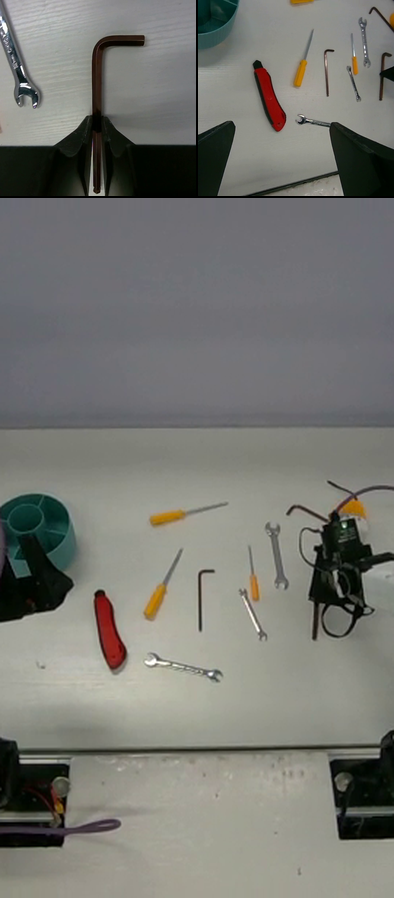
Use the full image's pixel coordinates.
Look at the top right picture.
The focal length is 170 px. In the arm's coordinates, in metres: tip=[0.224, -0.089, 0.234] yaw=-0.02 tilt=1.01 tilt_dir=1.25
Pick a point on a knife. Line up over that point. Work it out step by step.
Knife: at (269, 99)
Where the gripper would land: (240, 119)
Gap right in the picture ≈ 0.056 m
Gap up in the picture ≈ 0.041 m
Picture right, in the arm's axes = (cos(yaw), sin(yaw)) = (cos(-0.02), sin(-0.02)) = (1.000, -0.020)
Picture up, in the arm's axes = (-sin(yaw), cos(yaw)) = (0.020, 1.000)
Move = gap right × picture right + gap up × picture up = 0.056 × (1.000, -0.020) + 0.041 × (0.020, 1.000) = (0.057, 0.040) m
New position = tip + move = (0.224, -0.089) + (0.057, 0.040) = (0.281, -0.049) m
Length of the move = √(0.057² + 0.040²) = 0.070 m
Lined up before the move (within 0.02 m)? 0.070 ≥ 0.02, so no
